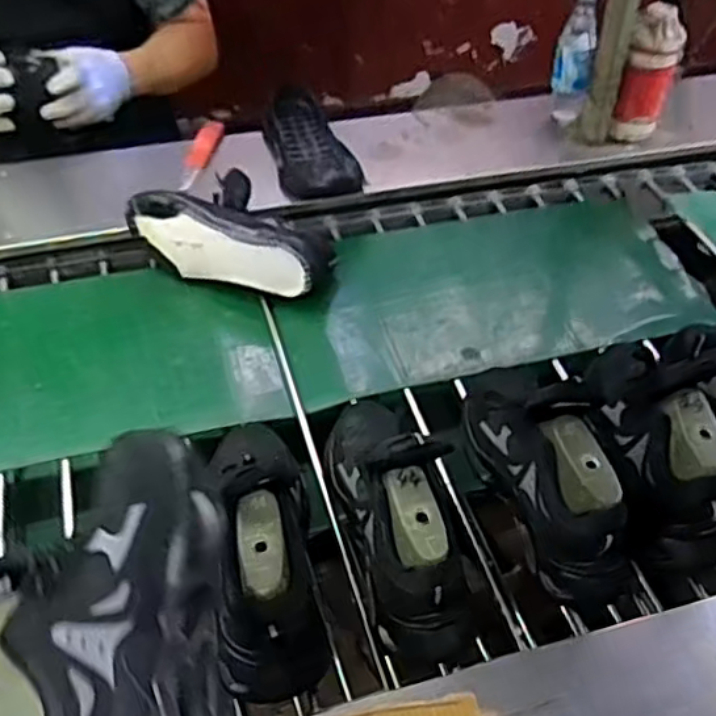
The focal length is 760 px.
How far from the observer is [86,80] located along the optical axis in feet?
4.56

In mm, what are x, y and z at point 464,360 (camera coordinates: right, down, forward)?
(146, 14, 1045)

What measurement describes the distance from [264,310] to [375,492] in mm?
479

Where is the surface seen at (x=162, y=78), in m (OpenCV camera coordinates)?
(-0.345, -0.473, 1.550)

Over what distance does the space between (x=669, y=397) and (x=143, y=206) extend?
75.7 centimetres

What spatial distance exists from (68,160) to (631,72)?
97.6 cm

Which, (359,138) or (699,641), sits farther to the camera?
(359,138)

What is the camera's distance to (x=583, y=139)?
57.15 inches

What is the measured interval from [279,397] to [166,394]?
0.474ft

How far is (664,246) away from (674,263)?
46mm

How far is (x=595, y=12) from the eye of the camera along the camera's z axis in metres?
1.39

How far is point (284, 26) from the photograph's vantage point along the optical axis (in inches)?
102.92

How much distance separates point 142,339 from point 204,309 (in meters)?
0.10

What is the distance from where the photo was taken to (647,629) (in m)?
0.68

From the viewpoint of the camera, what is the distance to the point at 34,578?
476 mm

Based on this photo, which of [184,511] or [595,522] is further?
[595,522]

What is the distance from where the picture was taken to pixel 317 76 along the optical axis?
2.71 metres

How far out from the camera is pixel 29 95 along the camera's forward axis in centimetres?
137.1

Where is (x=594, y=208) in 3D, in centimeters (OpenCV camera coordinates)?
(41.1, -23.8, 137.4)

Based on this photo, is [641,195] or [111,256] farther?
[641,195]

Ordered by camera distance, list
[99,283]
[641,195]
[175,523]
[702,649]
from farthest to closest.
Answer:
[641,195] → [99,283] → [702,649] → [175,523]

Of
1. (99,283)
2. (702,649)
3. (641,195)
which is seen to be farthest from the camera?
(641,195)

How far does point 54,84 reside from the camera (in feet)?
4.50
